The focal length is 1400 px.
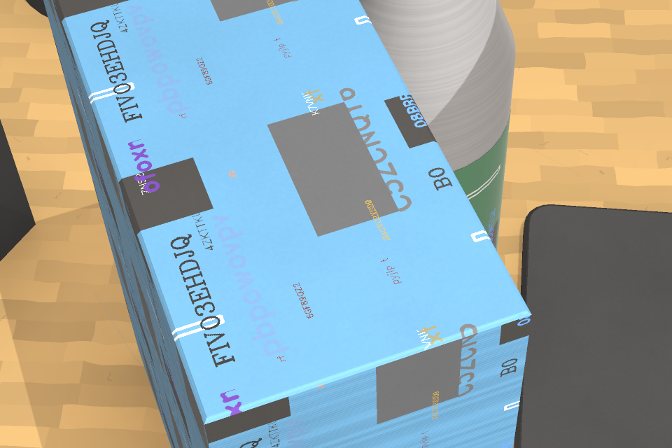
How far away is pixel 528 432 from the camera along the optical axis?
0.474 meters

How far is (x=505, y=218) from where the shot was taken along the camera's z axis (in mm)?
540

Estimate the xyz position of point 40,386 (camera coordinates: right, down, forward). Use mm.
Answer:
(-106, 58, 501)

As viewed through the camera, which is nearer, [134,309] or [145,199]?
[145,199]

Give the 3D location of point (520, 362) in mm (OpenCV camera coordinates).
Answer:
(35, 26, 265)

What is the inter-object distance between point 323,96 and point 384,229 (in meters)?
0.036

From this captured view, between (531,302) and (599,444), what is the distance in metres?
0.061

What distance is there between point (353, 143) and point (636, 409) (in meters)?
0.237

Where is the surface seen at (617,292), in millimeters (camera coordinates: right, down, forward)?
(102, 25, 507)

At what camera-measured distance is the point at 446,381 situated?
0.854ft

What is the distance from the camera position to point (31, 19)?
615mm

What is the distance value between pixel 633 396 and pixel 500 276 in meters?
0.240

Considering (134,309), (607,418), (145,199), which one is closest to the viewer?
(145,199)

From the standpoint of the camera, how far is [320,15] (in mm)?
300

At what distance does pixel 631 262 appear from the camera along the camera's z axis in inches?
20.27

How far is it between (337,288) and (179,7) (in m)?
0.082

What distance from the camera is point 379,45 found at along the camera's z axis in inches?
11.56

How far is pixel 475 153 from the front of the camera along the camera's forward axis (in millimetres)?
406

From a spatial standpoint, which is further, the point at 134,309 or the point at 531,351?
the point at 531,351

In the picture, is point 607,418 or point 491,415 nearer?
point 491,415

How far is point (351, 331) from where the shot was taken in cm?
25.1

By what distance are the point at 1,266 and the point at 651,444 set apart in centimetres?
24.9

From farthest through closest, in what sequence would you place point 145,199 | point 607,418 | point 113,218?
point 607,418, point 113,218, point 145,199
